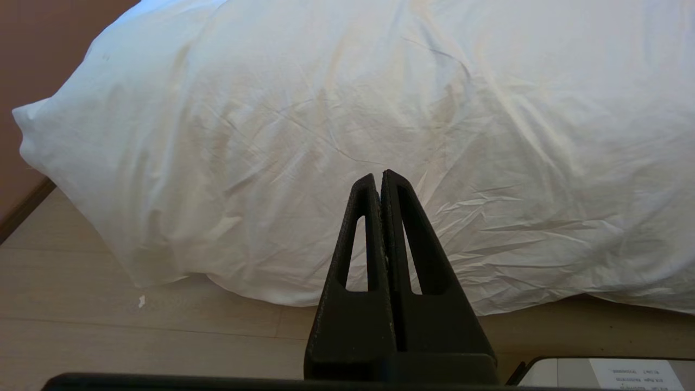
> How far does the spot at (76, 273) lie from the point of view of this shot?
0.916 meters
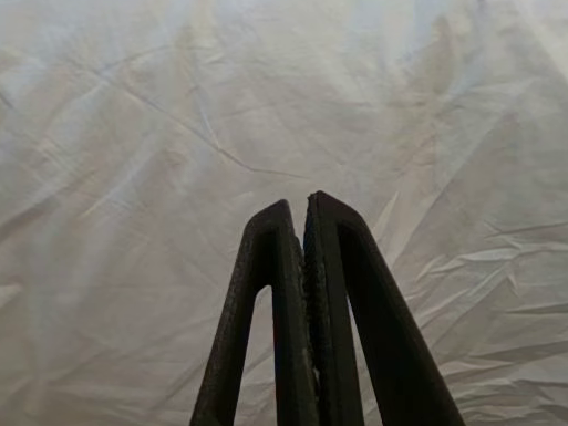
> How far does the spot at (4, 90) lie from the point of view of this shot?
0.446 meters
